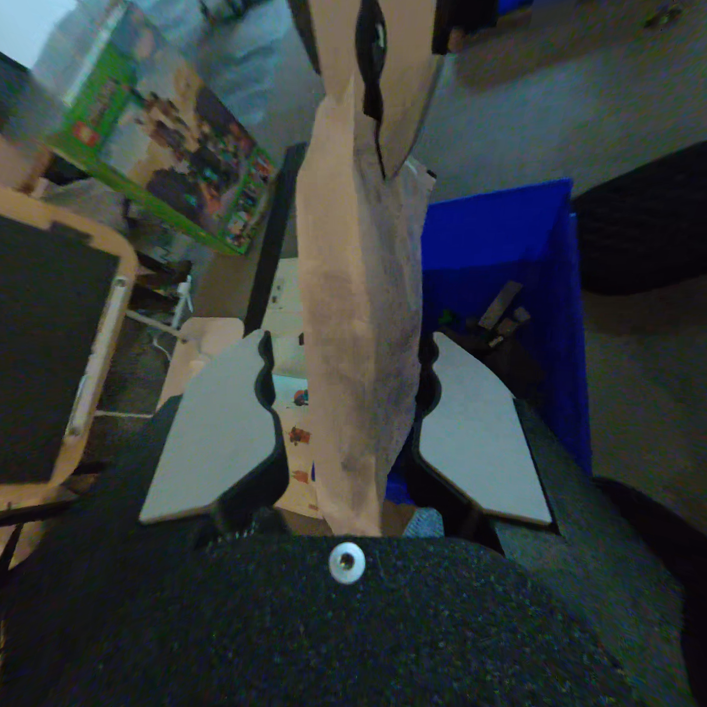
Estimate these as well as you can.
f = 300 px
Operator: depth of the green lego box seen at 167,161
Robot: 0.435 m.
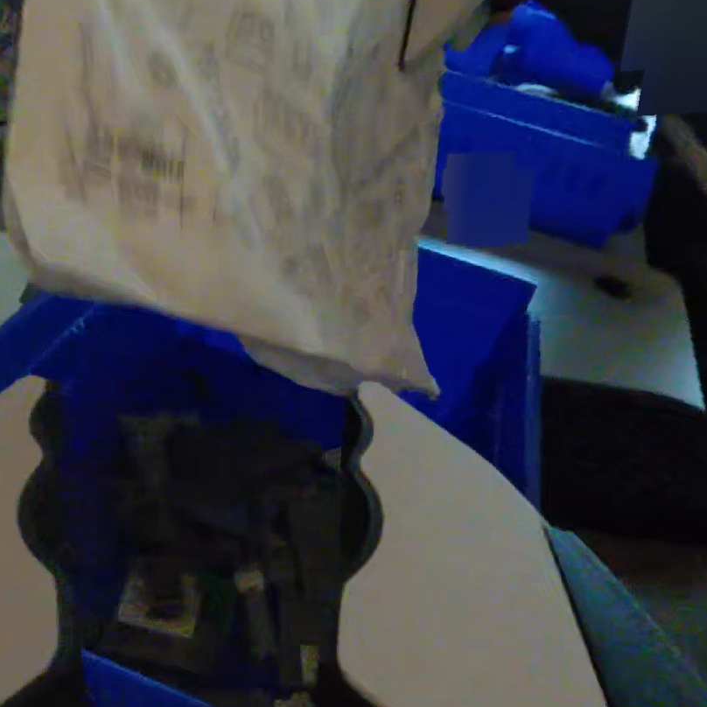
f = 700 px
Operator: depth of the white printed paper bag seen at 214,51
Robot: 0.197 m.
